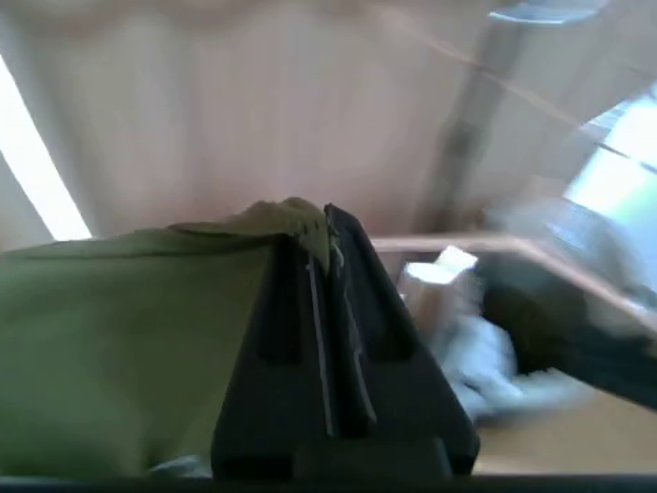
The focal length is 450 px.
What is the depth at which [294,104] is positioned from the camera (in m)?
0.678

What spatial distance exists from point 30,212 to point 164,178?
20.2 cm

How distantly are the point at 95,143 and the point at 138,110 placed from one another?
0.090 meters

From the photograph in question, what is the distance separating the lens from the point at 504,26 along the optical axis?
0.733m

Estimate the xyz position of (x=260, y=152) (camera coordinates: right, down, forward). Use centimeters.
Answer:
(-11.4, -15.2, 71.4)

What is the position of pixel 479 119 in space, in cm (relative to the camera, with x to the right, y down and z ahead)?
(27.7, -23.7, 86.4)

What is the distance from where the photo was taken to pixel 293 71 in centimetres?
63.7

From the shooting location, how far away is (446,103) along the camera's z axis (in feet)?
2.614

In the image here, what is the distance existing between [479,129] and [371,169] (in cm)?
22.9

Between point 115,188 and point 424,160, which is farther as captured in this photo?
point 424,160

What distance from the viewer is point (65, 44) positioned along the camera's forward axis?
1.628 ft

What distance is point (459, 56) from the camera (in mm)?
732

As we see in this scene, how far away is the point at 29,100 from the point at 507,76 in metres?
0.746

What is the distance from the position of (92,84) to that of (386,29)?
41.1 centimetres

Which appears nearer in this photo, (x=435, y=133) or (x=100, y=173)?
(x=100, y=173)

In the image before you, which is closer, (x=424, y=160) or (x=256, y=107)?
(x=256, y=107)

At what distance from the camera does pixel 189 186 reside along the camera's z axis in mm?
683

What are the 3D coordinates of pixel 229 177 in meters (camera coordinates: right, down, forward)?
(-0.169, -0.115, 0.726)

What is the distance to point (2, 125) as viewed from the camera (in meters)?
0.491

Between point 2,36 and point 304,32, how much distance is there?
1.170 feet

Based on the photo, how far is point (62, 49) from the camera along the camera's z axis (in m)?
0.495
